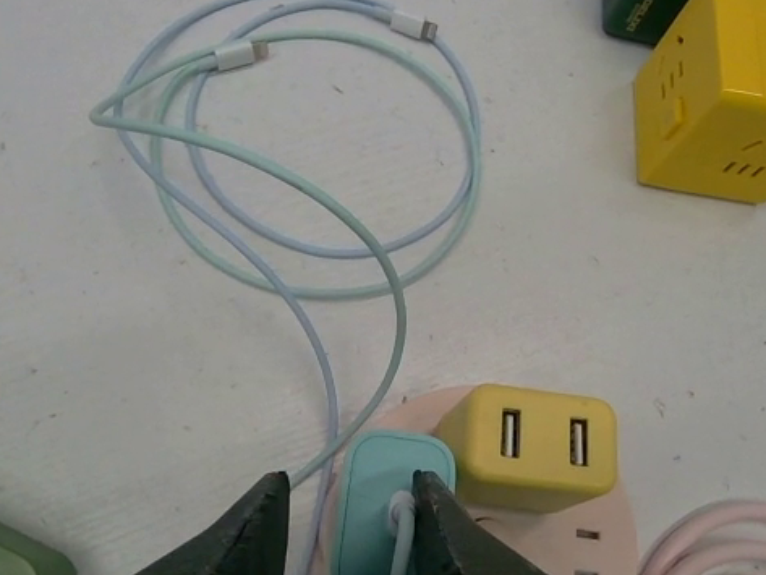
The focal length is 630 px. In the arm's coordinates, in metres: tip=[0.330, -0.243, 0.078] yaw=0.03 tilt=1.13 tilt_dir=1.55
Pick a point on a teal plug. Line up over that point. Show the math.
Teal plug: pixel (383, 459)
Where the gripper would land: (352, 483)
Gap right in the image ~ 0.007 m
Gap up in the image ~ 0.006 m
Image right, in the arm's axes = (cos(yaw), sin(yaw)) = (cos(0.03), sin(0.03)) = (1.000, 0.030)
Image up, in the arm's axes = (-sin(yaw), cos(yaw)) = (-0.030, 1.000)
Move = gap right * image right + gap up * image up = 0.007 * (1.000, 0.030) + 0.006 * (-0.030, 1.000) = (0.007, 0.006) m
New position = tip + move = (0.330, -0.243) + (0.007, 0.006) = (0.337, -0.237) m
Length of the move = sqrt(0.007**2 + 0.006**2) = 0.009 m
Lined up already (within 0.02 m)? 0.009 < 0.02, so yes
